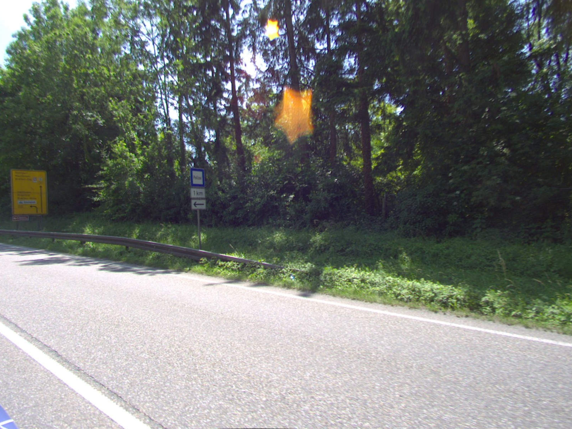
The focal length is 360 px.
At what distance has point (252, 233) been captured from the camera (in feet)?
43.5

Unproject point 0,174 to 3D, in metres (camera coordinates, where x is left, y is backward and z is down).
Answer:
(31.22, -36.80, -4.28)

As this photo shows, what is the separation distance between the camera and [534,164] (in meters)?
11.3

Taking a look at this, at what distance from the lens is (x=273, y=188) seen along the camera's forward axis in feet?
53.4

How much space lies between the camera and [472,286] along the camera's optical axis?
24.6 feet

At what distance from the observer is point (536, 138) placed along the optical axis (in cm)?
1023

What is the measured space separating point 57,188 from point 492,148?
32474 mm

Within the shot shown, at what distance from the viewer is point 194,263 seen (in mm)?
10158

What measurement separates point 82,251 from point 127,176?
814 centimetres

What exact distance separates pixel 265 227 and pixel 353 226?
349 cm

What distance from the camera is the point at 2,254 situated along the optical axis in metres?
15.1

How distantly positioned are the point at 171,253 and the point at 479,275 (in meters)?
8.21

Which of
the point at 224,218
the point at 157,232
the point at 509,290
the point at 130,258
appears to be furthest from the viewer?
the point at 157,232

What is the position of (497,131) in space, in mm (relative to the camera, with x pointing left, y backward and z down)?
(-6036, -10719, -2319)

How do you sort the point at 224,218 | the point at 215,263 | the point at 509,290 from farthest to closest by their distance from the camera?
the point at 224,218, the point at 215,263, the point at 509,290

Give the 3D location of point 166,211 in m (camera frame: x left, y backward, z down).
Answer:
(6.61, -19.17, -0.17)

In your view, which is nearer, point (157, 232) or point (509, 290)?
point (509, 290)

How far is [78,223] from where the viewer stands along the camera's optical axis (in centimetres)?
2435

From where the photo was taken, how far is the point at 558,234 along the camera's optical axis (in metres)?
9.45

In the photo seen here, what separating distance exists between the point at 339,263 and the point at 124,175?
1692cm

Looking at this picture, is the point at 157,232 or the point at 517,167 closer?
the point at 517,167

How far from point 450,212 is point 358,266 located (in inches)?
137

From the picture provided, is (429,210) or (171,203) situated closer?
(429,210)
